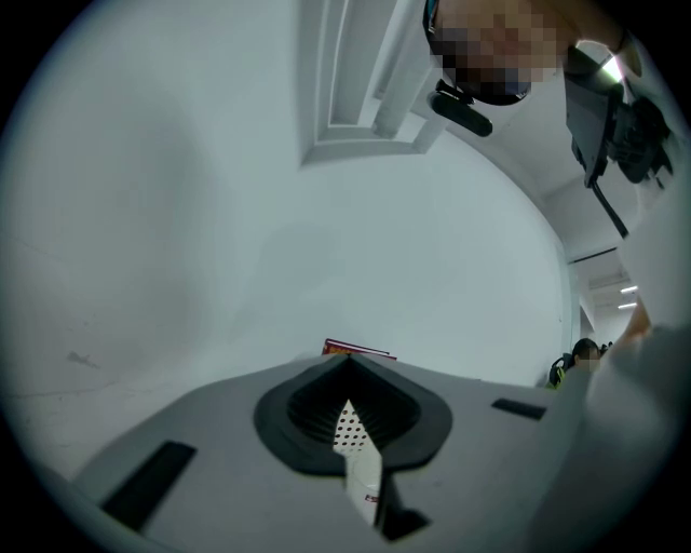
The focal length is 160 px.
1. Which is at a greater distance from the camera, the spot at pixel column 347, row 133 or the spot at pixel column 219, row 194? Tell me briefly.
The spot at pixel column 347, row 133 is more distant.
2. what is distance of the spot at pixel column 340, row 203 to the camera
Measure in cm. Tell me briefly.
Somewhere near 53.8 centimeters.
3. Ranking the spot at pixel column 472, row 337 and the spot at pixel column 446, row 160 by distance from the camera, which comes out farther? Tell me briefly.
the spot at pixel column 446, row 160
